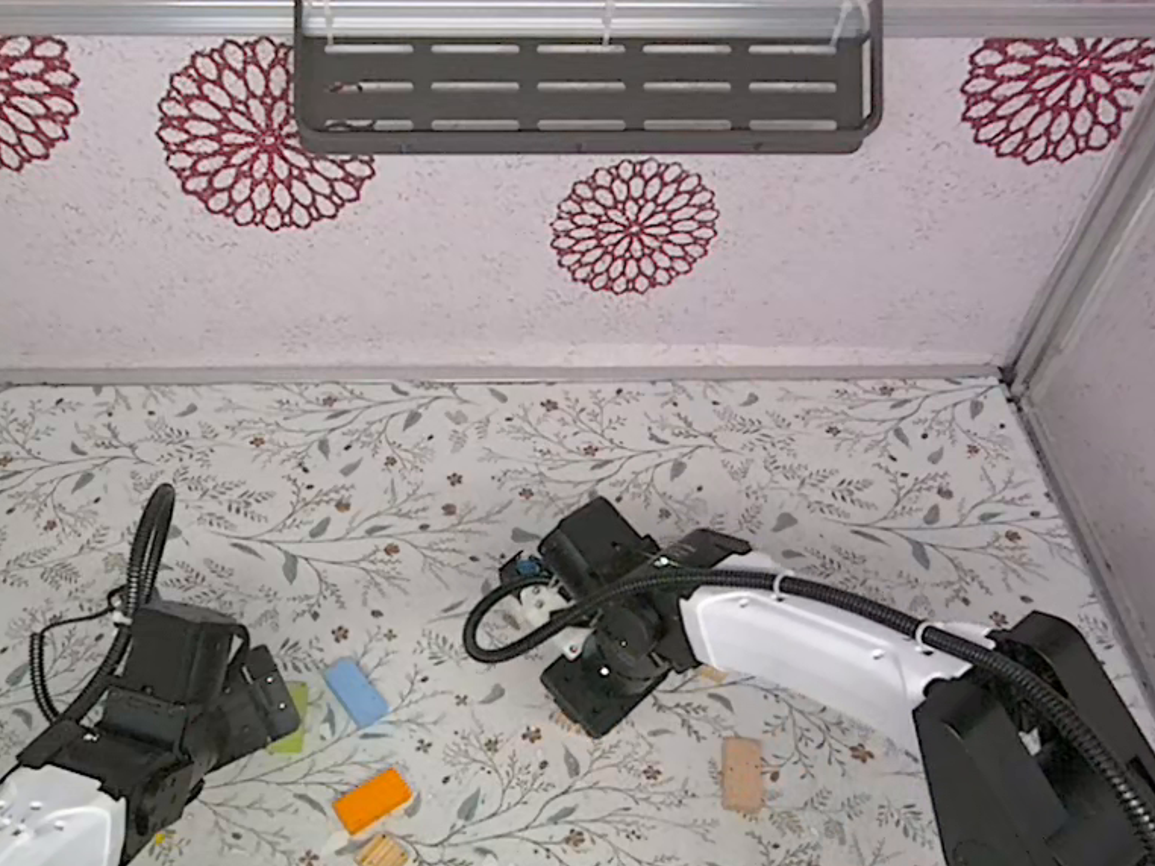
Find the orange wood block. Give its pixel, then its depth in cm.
(359, 807), 92.2 cm
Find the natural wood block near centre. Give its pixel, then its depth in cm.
(382, 859), 88.4 cm
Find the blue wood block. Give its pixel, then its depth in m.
(361, 696), 0.983 m
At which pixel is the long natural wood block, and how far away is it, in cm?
(741, 756), 94.8 cm
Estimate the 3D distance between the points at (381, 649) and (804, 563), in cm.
41.6
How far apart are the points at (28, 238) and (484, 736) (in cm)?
67.6
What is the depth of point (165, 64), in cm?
100.5
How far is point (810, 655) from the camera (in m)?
0.604
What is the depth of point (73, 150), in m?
1.067
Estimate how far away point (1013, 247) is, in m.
1.167
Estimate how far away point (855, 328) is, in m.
1.260
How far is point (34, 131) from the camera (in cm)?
105.1
